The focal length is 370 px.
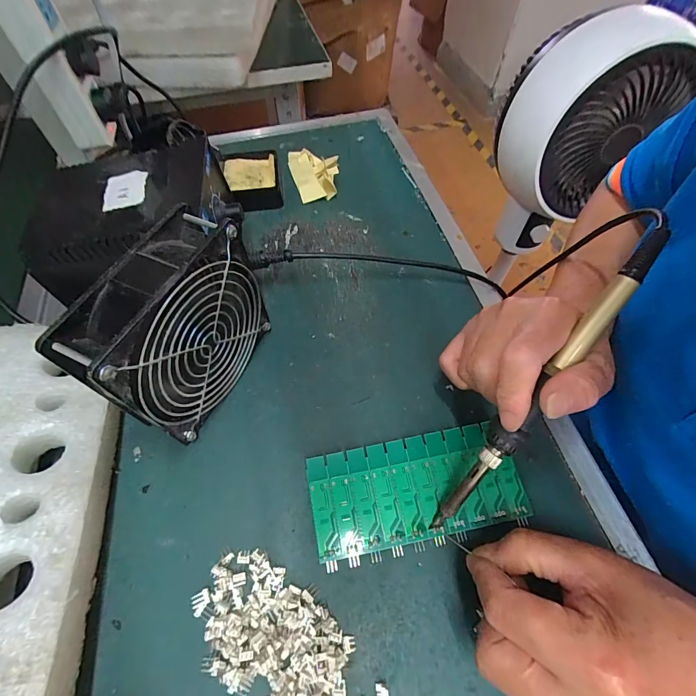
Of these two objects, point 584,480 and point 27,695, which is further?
point 584,480

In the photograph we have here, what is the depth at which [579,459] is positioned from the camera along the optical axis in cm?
25.9

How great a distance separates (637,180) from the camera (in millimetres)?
298

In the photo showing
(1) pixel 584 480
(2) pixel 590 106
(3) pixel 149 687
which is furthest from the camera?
(2) pixel 590 106

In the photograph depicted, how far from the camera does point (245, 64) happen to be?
20.87 inches

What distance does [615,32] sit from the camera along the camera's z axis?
0.43 meters

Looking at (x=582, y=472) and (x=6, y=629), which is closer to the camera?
(x=6, y=629)

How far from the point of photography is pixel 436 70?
81.66 inches

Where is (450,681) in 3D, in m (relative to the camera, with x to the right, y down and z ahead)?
(0.056, 0.183, 0.204)

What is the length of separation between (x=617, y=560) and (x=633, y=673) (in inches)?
2.00

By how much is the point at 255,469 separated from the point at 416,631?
0.14 meters

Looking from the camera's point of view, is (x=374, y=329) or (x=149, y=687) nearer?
(x=149, y=687)

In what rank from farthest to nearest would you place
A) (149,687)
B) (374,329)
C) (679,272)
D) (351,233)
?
(351,233) > (374,329) > (679,272) > (149,687)

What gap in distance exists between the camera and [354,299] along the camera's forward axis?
33.8 centimetres

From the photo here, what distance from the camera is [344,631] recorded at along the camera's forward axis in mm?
214

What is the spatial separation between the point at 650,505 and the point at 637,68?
48.3cm

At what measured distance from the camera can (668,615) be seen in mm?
164

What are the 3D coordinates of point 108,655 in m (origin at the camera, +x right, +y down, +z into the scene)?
(-0.137, 0.175, 0.209)

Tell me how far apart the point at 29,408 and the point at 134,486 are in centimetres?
8.5

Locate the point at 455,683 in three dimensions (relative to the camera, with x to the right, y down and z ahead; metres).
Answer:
(0.059, 0.183, 0.204)

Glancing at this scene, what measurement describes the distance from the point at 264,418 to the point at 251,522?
0.07m

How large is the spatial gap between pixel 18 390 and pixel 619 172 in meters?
0.50

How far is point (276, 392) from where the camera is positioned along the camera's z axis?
0.29 metres
